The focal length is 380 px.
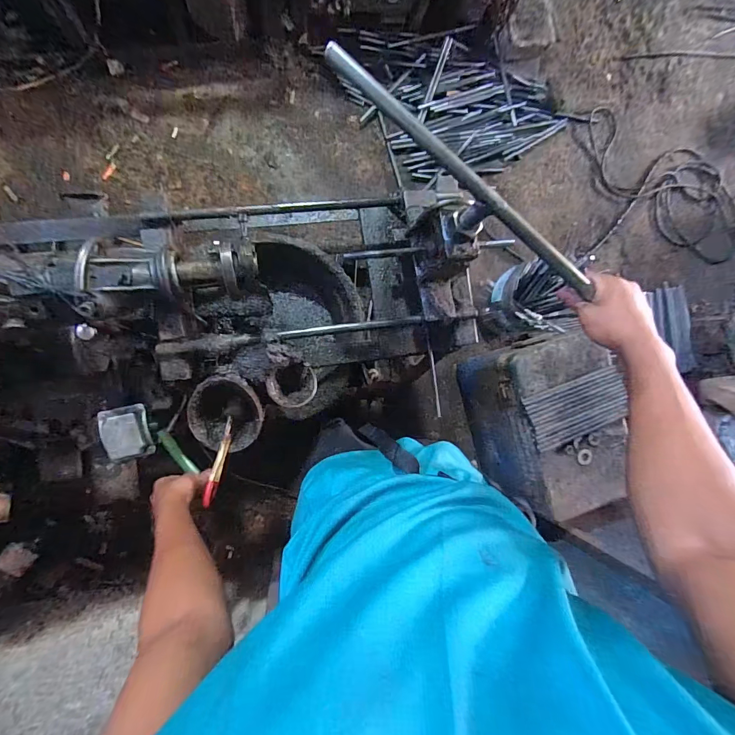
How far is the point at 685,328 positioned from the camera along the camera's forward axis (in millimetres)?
1547

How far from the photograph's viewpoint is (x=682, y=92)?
5.558ft

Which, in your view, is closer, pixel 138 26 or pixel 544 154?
pixel 138 26

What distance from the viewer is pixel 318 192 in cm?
134.1

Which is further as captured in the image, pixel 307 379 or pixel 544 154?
pixel 544 154

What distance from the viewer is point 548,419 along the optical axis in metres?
1.035

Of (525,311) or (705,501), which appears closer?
(705,501)

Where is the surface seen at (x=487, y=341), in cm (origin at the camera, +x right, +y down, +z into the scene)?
(45.5, -9.6, 147.0)

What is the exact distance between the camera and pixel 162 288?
52.6cm

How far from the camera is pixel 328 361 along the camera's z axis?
72.0 cm

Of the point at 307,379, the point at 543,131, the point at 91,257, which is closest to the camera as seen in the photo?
the point at 91,257

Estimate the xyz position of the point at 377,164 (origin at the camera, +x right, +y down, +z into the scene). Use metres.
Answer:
(0.035, -0.738, 1.406)

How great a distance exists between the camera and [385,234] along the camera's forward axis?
0.703 m

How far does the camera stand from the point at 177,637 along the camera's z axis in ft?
1.073

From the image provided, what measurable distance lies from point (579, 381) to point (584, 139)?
1.125 m

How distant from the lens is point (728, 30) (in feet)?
5.670

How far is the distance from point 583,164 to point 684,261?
1.901 feet

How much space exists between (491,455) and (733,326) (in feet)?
3.853

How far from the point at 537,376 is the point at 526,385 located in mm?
41

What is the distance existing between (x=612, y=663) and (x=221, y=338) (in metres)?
0.568

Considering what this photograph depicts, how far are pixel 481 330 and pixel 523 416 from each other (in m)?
0.508

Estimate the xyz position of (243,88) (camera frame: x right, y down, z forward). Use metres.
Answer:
(-0.432, -0.961, 1.318)

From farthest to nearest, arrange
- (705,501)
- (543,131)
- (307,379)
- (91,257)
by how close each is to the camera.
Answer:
(543,131) > (307,379) > (91,257) > (705,501)
